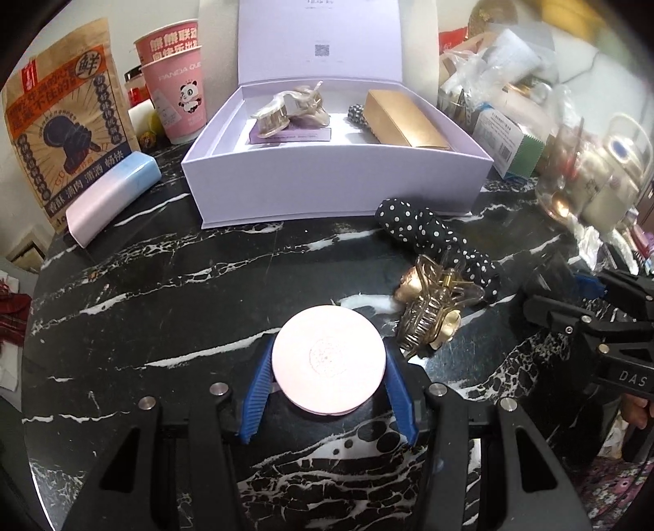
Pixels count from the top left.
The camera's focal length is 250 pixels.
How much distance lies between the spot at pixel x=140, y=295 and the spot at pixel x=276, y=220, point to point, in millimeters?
They're about 115 mm apart.
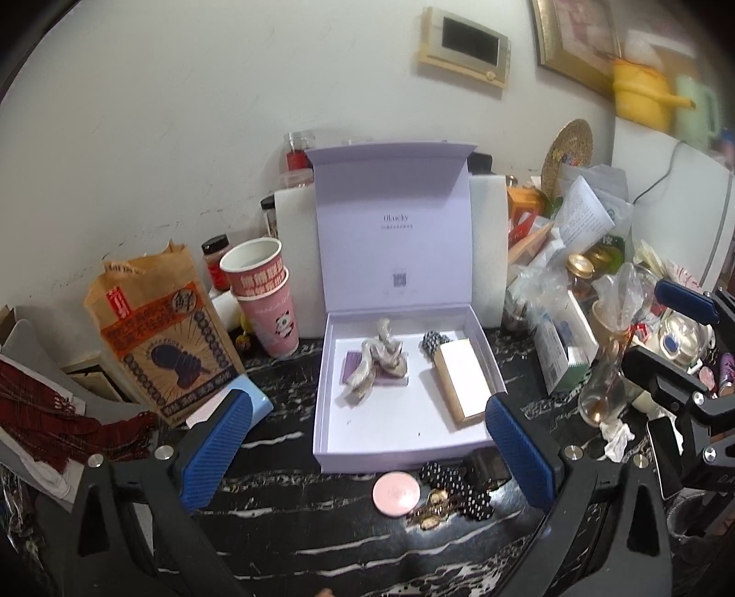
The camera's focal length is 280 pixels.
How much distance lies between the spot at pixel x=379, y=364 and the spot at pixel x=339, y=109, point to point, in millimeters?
They're about 484 mm apart.
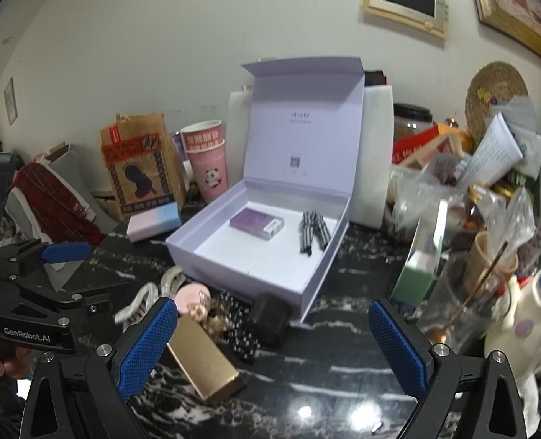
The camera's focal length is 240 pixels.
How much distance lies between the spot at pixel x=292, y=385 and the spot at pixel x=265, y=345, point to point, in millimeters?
They're about 60 mm apart.
